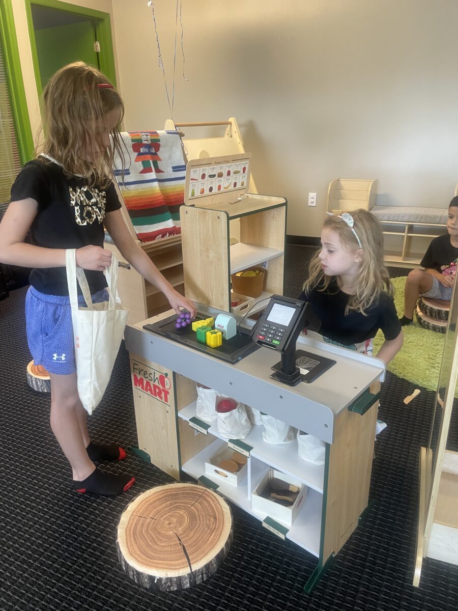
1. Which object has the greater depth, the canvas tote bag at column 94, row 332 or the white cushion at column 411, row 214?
The white cushion
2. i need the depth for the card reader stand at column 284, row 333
191.7 cm
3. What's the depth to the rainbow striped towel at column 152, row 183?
328.1 cm
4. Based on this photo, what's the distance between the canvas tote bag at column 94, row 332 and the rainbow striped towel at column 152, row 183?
142.9 cm
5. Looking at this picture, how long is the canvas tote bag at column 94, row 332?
50.3 cm
